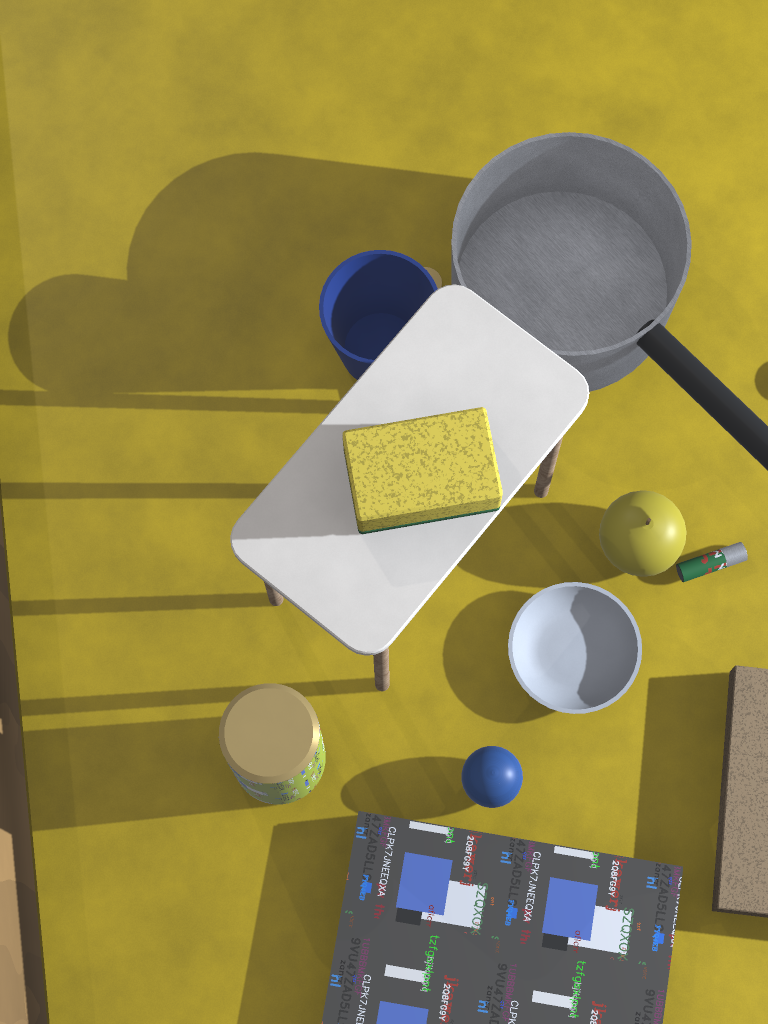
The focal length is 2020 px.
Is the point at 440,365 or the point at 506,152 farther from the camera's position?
the point at 506,152

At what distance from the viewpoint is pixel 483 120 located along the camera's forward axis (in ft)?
5.126

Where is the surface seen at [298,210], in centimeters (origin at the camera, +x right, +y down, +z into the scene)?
(-6.5, -23.0, 154.4)

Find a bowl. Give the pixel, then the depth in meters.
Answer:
[575,647], 1.451 meters

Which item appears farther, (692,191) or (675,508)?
(692,191)

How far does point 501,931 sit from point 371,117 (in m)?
0.625

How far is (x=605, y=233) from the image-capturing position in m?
1.533

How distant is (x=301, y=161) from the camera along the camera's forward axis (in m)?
1.555

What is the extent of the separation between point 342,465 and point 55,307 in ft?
1.172

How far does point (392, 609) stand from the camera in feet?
4.100

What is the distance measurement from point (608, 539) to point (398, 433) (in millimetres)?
251

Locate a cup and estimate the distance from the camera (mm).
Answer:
(371,304), 1504 mm

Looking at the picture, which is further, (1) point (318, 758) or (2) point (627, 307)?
(2) point (627, 307)

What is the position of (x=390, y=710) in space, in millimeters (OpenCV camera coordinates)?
(5, 142, 1444)

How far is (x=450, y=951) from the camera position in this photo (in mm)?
1376

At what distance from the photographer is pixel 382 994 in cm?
136.9

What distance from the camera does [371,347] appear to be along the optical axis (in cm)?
151.1

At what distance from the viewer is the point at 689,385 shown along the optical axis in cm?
140.1

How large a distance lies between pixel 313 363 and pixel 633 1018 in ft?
1.721
